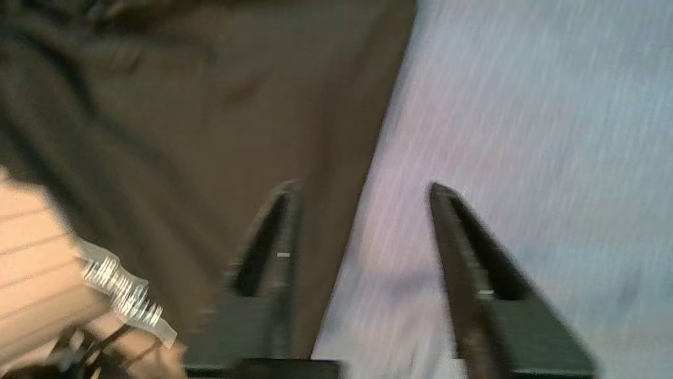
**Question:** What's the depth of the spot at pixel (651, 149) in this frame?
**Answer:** The camera is 125 mm from the spot at pixel (651, 149).

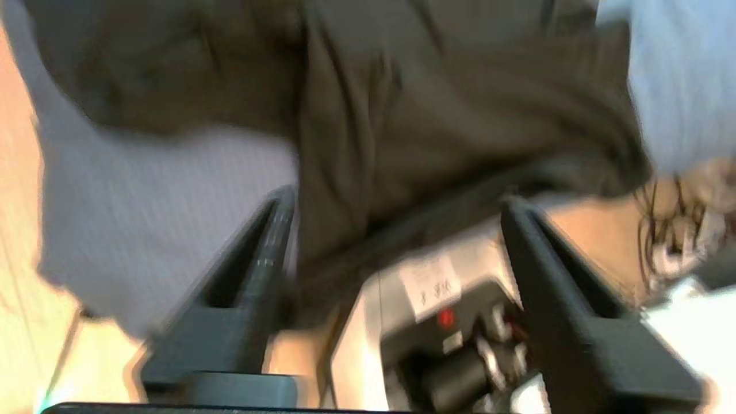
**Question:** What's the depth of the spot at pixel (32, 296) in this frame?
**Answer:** The camera is 749 mm from the spot at pixel (32, 296).

